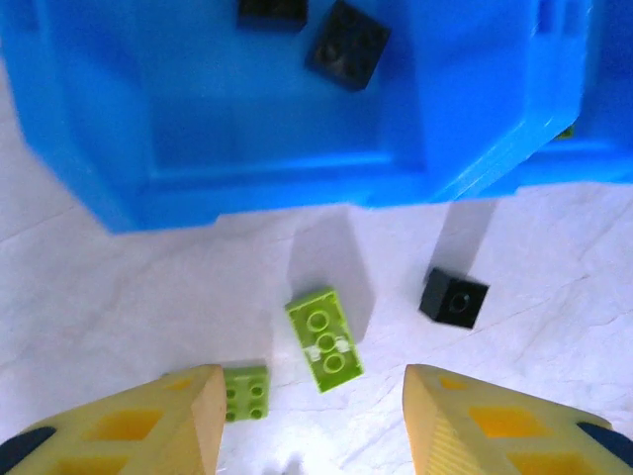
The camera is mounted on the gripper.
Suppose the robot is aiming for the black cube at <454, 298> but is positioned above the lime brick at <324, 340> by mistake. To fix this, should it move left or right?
right
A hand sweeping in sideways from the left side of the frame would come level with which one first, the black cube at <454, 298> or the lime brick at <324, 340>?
the lime brick
